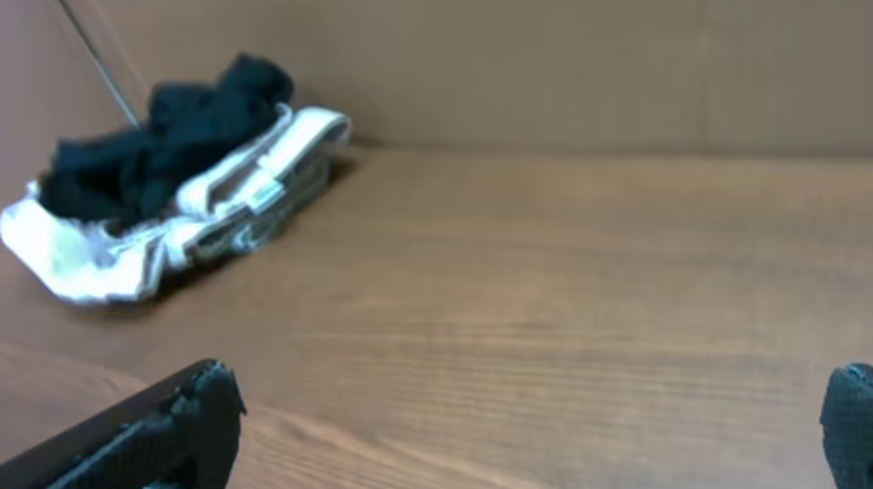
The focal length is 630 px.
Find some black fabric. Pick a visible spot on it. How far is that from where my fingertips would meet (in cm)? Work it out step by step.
Where the fingertips would meet: at (528, 396), depth: about 9.5 cm
Black fabric: at (118, 172), depth: about 57.9 cm
Ahead = object depth - fingertip depth = 57.9 - 9.5 = 48.4 cm
Right of the fingertips: about -38.4 cm
Down from the fingertips: about -3.0 cm
Straight-line distance = sqrt(ahead^2 + right^2 + down^2) = sqrt(48.4^2 + (-38.4)^2 + (-3.0)^2) = 61.9 cm
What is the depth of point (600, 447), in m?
0.38
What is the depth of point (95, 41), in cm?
92.3
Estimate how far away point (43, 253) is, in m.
0.60
